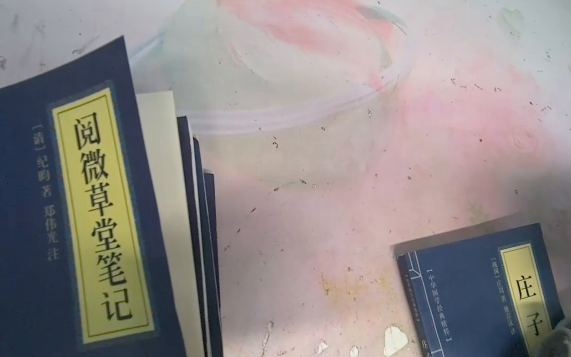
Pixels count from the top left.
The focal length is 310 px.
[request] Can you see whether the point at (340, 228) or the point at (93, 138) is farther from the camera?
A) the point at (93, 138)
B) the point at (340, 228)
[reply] B)
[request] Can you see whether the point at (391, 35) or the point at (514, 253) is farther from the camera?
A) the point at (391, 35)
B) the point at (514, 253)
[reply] A)
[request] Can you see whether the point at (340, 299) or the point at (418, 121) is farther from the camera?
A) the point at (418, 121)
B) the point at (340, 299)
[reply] A)
